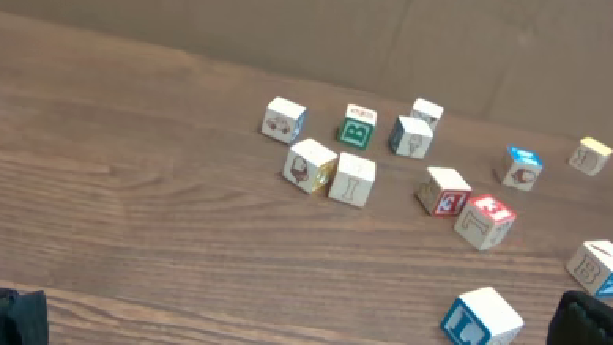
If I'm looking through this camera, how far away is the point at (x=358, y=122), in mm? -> 498 mm
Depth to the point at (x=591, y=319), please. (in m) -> 0.08 m
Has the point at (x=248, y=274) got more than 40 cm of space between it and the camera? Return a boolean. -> False
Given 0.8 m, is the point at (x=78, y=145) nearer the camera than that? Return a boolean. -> True
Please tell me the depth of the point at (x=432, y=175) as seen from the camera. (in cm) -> 45 cm
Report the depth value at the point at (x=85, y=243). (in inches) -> 12 in
